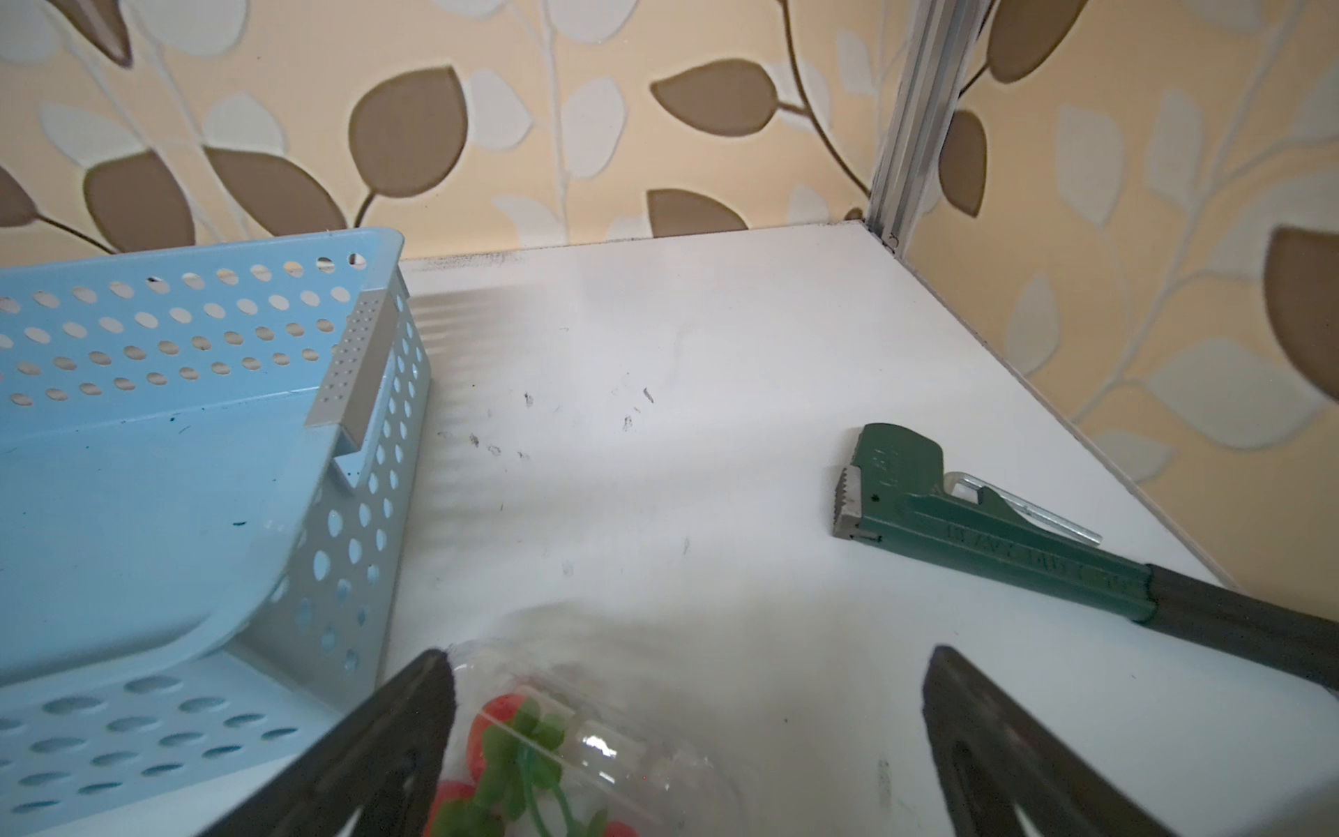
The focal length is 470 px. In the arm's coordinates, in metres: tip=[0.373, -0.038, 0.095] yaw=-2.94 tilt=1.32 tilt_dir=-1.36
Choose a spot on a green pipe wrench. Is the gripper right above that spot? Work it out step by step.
Green pipe wrench: at (978, 514)
Spot straight below the gripper: (678, 797)
Offset right in the picture ≈ 0.131 m
Offset up in the picture ≈ 0.092 m
Picture right, in the arm's axes = (cos(yaw), sin(yaw)) = (cos(-2.94), sin(-2.94)) = (-0.980, -0.200)
Picture up, in the arm's axes = (-sin(yaw), cos(yaw)) = (0.200, -0.980)
Move = offset right × picture right + offset up × picture up = 0.131 × (-0.980, -0.200) + 0.092 × (0.200, -0.980) = (-0.110, -0.116) m
Target = tip + move = (0.373, -0.038) + (-0.110, -0.116) = (0.263, -0.154) m
Length of the move = √((-0.110)² + (-0.116)²) = 0.160 m
Lined up (within 0.02 m)? 0.160 ≥ 0.02, so no
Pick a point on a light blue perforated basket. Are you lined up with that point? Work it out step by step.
Light blue perforated basket: at (348, 508)
Spot straight below the gripper: (678, 797)
Offset right in the picture ≈ -0.116 m
Offset up in the picture ≈ 0.063 m
Picture right, in the arm's axes = (cos(yaw), sin(yaw)) = (cos(-2.94), sin(-2.94)) = (-0.980, -0.200)
Picture up, in the arm's axes = (-sin(yaw), cos(yaw)) = (0.200, -0.980)
Move = offset right × picture right + offset up × picture up = -0.116 × (-0.980, -0.200) + 0.063 × (0.200, -0.980) = (0.126, -0.039) m
Target = tip + move = (0.373, -0.038) + (0.126, -0.039) = (0.499, -0.077) m
Length of the move = √(0.126² + (-0.039)²) = 0.132 m
Lined up (within 0.02 m)? 0.132 ≥ 0.02, so no
